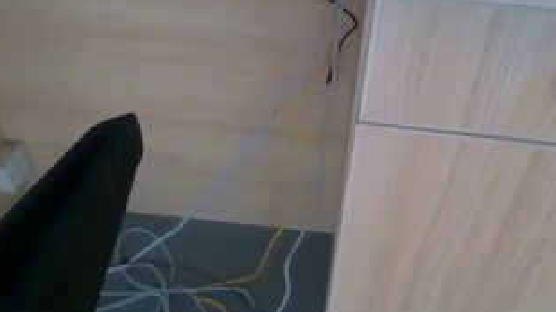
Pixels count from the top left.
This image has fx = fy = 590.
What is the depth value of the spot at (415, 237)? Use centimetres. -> about 61.2cm
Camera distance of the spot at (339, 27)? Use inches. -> about 38.9in
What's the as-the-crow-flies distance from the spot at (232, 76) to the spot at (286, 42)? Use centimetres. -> about 13.2cm
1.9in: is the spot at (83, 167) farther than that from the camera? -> yep
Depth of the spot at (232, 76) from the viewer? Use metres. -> about 1.098m
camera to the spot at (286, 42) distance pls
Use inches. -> about 40.4in
